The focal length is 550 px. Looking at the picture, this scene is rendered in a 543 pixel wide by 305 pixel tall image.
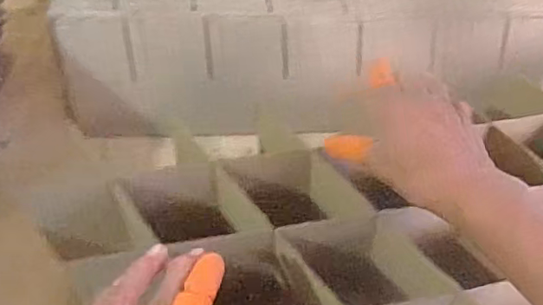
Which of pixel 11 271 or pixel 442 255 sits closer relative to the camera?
pixel 442 255

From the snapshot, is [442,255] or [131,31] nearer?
[442,255]

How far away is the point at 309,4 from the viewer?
59.8cm

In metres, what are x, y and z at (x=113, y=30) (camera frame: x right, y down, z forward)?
(-0.163, -0.128, 0.593)

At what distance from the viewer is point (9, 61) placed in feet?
2.381

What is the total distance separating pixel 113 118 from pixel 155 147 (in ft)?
0.181

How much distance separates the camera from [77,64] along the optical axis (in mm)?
607

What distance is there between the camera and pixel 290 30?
0.592 meters

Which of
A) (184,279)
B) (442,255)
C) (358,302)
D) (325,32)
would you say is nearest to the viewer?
(184,279)

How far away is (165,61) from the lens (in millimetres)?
611

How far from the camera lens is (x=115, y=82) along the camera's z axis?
618 mm

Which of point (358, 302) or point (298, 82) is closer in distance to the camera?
point (358, 302)

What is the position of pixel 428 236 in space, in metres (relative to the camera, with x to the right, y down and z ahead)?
(0.120, 0.064, 0.407)

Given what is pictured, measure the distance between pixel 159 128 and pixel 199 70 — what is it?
0.273ft

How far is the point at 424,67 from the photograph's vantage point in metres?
0.602

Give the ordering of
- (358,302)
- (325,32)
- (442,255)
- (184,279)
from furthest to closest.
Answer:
1. (325,32)
2. (358,302)
3. (442,255)
4. (184,279)

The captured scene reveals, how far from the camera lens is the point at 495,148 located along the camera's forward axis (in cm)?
47.4

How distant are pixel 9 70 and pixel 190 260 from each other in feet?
1.596

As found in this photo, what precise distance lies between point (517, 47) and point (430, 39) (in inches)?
3.83

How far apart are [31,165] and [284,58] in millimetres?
316

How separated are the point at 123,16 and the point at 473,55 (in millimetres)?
382

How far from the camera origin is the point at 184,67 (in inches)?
24.09

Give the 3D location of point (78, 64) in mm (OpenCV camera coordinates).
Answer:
(-203, -94, 607)
